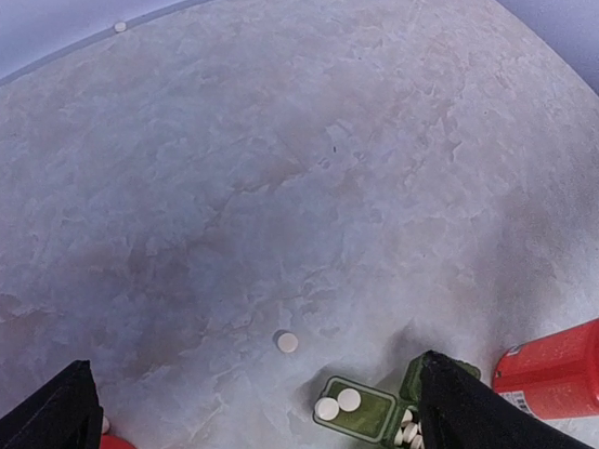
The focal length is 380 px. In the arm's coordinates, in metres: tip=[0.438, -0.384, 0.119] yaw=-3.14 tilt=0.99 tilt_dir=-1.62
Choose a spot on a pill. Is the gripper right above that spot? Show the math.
Pill: pixel (325, 407)
Going straight down, the gripper lands at: (244, 391)
Gap right in the picture: about 0.041 m
Gap up in the picture: about -0.011 m
Picture right, in the arm's axes = (cos(yaw), sin(yaw)) = (cos(-3.14), sin(-3.14)) = (-1.000, -0.002)
Picture up, in the arm's axes = (-sin(yaw), cos(yaw)) = (0.002, -1.000)
Move = gap right * picture right + gap up * picture up = 0.041 * (-1.000, -0.002) + (-0.011) * (0.002, -1.000) = (-0.041, 0.011) m
Target = tip + move = (0.438, -0.384) + (-0.041, 0.011) = (0.397, -0.373) m
Length of the move = sqrt((-0.041)^2 + 0.011^2) = 0.042 m
Lined up (within 0.02 m)? 0.042 >= 0.02, so no
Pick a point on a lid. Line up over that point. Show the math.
Lid: pixel (366, 423)
Going straight down, the gripper lands at: (244, 391)
Gap right in the picture: about 0.063 m
Gap up in the picture: about -0.022 m
Picture right, in the arm's axes = (cos(yaw), sin(yaw)) = (cos(-3.14), sin(-3.14)) = (-1.000, -0.002)
Picture up, in the arm's axes = (-sin(yaw), cos(yaw)) = (0.002, -1.000)
Move = gap right * picture right + gap up * picture up = 0.063 * (-1.000, -0.002) + (-0.022) * (0.002, -1.000) = (-0.063, 0.022) m
Target = tip + move = (0.438, -0.384) + (-0.063, 0.022) = (0.375, -0.362) m
Length of the move = sqrt((-0.063)^2 + 0.022^2) = 0.067 m
Already lined up (within 0.02 m)? 0.067 >= 0.02, so no
